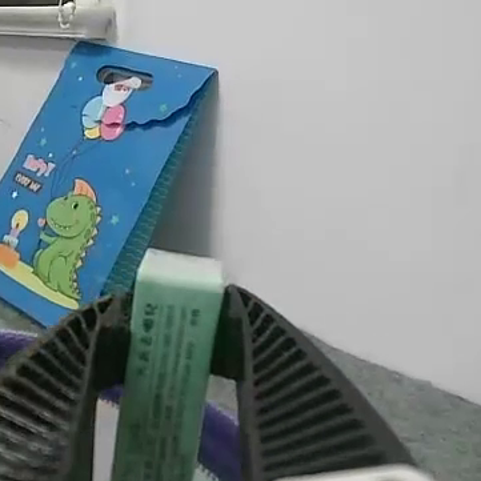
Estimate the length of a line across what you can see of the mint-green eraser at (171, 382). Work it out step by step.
True size ≈ 1.6 cm
Endpoints: (125, 377), (207, 387)
Size in the image = √((207 − 125)² + (387 − 377)²) = 83 px
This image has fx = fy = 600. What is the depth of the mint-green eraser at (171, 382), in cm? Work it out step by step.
Depth = focal length × true size ÷ size in the image = 600 × 1.6 ÷ 83 = 11.6 cm
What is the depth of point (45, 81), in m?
0.676
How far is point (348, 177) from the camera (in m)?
0.473
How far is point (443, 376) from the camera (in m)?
0.451
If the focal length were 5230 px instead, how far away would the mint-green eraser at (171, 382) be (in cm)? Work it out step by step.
Depth = focal length × true size ÷ size in the image = 5230 × 1.6 ÷ 83 = 100.8 cm
